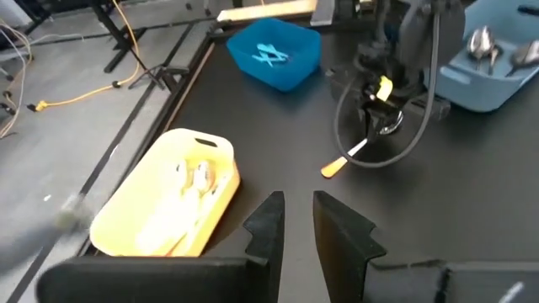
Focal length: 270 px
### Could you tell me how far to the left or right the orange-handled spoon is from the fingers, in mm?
Best guess: 78 millimetres to the right.

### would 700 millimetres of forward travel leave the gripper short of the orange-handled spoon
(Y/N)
N

